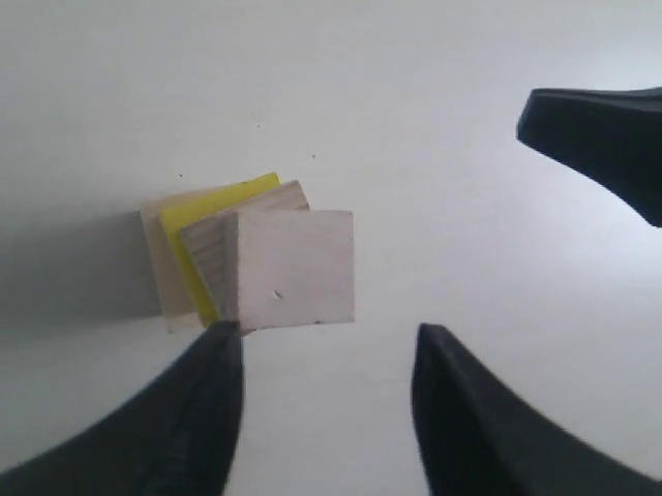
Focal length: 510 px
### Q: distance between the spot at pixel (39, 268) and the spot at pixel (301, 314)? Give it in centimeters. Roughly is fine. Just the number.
25

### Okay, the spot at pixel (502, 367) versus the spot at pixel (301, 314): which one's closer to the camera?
spot at pixel (502, 367)

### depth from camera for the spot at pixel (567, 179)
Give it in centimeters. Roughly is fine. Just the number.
49

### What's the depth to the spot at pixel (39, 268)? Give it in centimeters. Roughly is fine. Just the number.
34

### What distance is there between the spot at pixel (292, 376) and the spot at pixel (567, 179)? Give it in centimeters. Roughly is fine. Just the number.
32

